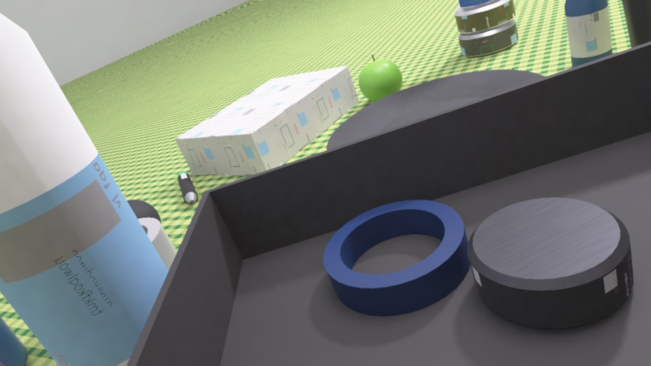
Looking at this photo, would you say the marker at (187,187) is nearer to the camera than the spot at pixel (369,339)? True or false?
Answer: False.
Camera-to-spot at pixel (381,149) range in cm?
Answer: Looks like 39.9 cm.
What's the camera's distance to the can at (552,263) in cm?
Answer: About 25.6 cm.
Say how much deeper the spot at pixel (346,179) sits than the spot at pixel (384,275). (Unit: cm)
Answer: Just about 9.7 cm.
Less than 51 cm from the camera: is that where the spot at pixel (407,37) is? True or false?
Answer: False.
